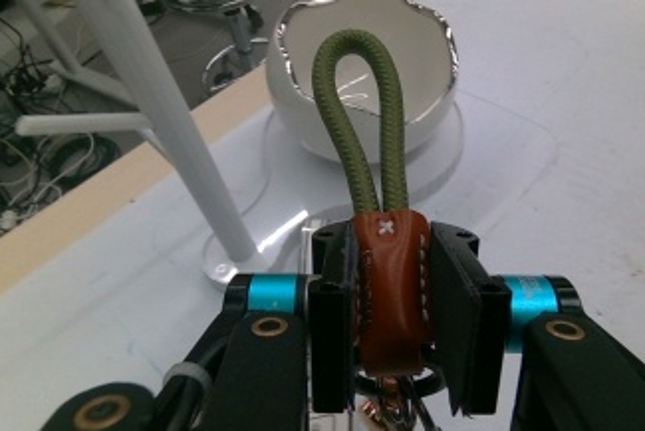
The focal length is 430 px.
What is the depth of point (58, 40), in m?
1.459
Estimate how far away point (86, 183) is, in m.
0.405
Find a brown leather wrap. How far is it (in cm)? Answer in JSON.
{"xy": [391, 233], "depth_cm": 9.7}
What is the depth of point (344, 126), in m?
0.110
